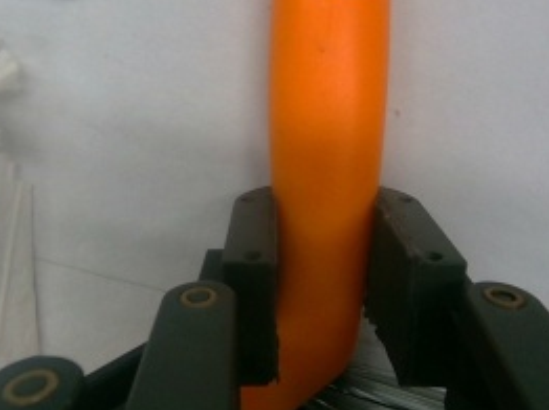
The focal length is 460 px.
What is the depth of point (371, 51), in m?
0.081
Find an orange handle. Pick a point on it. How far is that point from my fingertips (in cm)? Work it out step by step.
Where the fingertips would meet: at (318, 226), depth ≈ 11.2 cm
Orange handle: at (330, 17), depth ≈ 7.9 cm
Ahead = object depth - fingertip depth = 7.9 - 11.2 = -3.3 cm
Right of the fingertips ≈ 0.0 cm
Down from the fingertips ≈ -3.8 cm
Total distance = √(ahead² + right² + down²) = √((-3.3)² + 0.0² + (-3.8)²) = 5.0 cm
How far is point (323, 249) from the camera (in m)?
0.086
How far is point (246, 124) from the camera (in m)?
0.107
